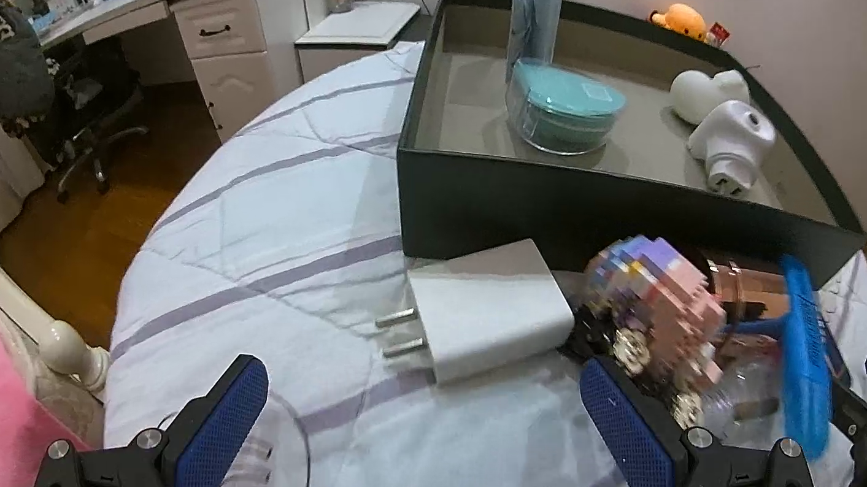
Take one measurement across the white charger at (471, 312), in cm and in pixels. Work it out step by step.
Actual size: about 4.0 cm
Endpoints: (456, 258), (487, 369)
Size in pixels = sqrt((487 - 456)^2 + (369 - 258)^2) = 115 px
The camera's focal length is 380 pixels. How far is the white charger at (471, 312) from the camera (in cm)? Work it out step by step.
Distance = focal length * actual size / size in pixels = 380 * 4.0 / 115 = 13.2 cm
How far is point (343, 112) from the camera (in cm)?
22.1
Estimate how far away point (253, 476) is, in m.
0.100
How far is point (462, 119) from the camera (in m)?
0.217
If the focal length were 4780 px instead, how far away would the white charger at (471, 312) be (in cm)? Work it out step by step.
Distance = focal length * actual size / size in pixels = 4780 * 4.0 / 115 = 166.3 cm
